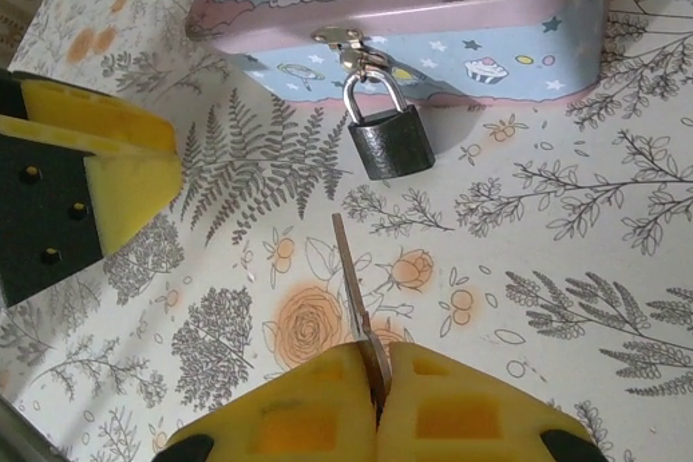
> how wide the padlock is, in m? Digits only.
0.030
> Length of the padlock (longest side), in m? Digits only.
0.049
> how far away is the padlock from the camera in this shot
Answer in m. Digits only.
0.223
